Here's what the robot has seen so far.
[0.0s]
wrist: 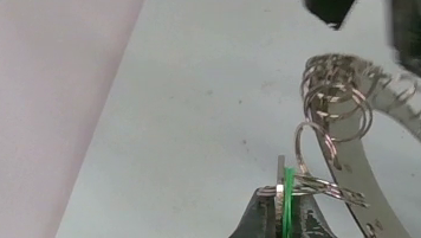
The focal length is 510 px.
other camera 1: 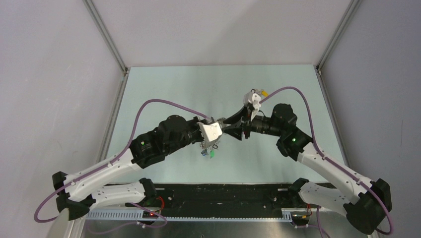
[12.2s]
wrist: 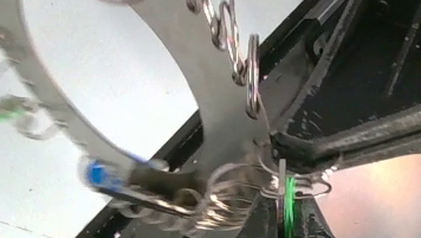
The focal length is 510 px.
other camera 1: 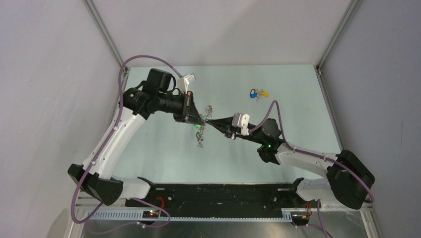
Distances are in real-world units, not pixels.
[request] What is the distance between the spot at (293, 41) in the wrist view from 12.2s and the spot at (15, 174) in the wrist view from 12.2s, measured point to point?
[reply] Approx. 30.6 cm.
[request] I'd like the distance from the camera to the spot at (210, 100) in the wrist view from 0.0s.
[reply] Approx. 59.6 cm.
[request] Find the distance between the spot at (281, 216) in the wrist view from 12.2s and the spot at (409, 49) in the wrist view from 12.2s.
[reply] Approx. 8.4 cm.
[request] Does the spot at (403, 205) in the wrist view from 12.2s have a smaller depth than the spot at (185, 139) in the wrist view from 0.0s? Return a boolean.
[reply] False
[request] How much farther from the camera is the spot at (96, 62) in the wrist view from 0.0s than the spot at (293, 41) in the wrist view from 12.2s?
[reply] 17.9 cm.
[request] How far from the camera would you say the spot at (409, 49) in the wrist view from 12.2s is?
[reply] Approx. 16.4 cm.
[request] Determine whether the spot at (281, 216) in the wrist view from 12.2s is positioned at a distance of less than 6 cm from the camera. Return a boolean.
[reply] False
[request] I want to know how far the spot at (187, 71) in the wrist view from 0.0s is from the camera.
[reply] Approx. 63.8 cm.
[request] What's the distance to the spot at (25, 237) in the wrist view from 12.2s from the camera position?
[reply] Approx. 41.2 cm.
